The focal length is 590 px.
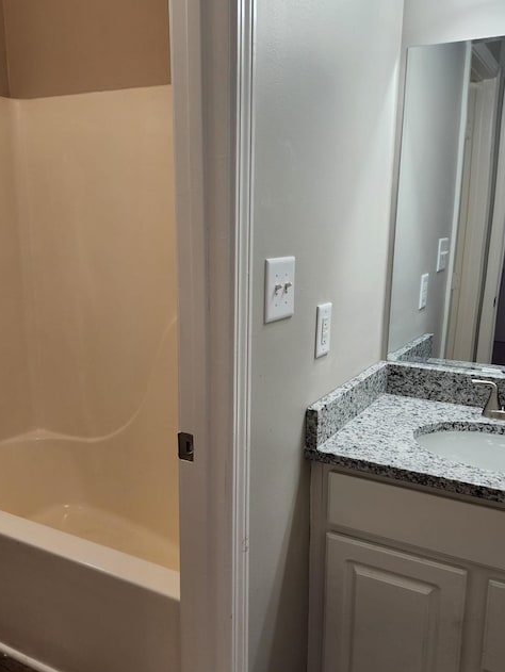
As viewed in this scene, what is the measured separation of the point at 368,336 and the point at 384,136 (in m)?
0.56

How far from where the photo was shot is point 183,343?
109 cm

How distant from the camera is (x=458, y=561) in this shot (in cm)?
131

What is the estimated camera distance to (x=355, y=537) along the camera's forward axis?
1425 mm

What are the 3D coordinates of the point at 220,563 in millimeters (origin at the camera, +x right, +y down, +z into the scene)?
(-65, 454, 1178)

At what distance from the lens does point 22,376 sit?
2.51m

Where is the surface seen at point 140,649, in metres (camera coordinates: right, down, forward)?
(-0.30, 0.83, 1.57)

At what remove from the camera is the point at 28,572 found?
5.62 feet

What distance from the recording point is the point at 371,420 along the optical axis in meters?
1.61

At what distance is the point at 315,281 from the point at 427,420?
1.79 feet

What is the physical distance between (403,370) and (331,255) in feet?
1.82

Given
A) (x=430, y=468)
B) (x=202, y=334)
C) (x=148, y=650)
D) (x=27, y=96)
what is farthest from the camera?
(x=27, y=96)

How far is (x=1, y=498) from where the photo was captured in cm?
235

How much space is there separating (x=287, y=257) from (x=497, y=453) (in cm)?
81

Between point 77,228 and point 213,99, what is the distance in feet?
4.80

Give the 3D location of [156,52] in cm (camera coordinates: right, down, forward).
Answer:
(-33, -96, 200)

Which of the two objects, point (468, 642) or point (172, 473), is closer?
point (468, 642)

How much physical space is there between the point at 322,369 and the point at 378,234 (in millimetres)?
484

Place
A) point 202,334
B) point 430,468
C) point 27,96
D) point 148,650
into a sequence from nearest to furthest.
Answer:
point 202,334
point 430,468
point 148,650
point 27,96

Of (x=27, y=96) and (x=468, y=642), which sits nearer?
(x=468, y=642)

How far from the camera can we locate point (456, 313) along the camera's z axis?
5.83 ft

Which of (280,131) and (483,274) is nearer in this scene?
(280,131)

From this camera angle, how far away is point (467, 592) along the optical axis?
4.31ft
